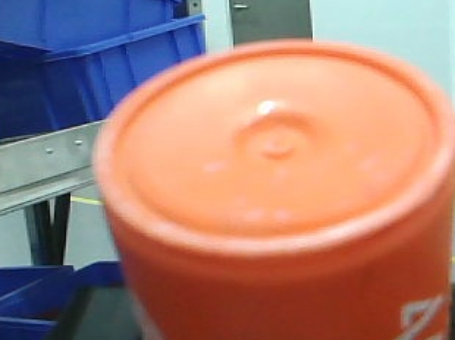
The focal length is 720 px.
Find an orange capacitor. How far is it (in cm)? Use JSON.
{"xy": [286, 277], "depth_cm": 7.4}
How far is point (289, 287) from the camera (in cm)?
7.4
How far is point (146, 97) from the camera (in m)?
0.10
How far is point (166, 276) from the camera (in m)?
0.08
